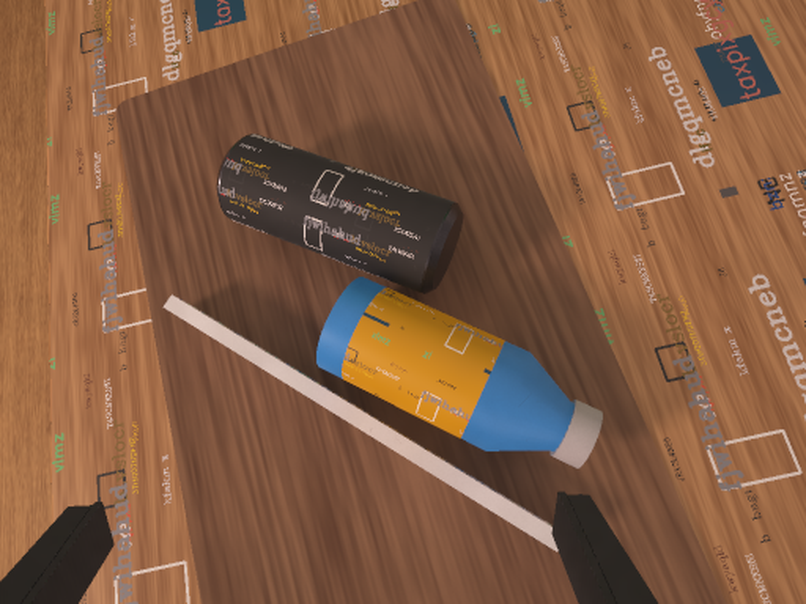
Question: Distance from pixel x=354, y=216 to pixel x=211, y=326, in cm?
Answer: 10.3 cm

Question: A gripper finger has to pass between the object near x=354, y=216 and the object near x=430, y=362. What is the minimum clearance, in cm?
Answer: 0.5 cm

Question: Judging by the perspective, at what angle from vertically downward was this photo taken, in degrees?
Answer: 17°

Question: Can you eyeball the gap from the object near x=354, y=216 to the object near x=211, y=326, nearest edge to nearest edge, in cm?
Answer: 5.5 cm

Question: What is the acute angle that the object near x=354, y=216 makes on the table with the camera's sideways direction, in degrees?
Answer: 23°

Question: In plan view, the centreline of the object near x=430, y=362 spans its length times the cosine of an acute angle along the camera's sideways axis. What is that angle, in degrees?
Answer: 26°

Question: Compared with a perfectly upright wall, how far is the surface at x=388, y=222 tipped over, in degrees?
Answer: 78°

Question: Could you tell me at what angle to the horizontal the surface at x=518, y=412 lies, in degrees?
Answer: 30°

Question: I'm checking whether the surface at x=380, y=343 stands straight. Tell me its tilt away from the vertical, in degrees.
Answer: 80°

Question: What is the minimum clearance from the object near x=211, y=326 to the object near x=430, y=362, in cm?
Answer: 0.8 cm

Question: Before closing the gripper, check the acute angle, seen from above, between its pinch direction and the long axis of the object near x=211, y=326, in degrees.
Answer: 32°

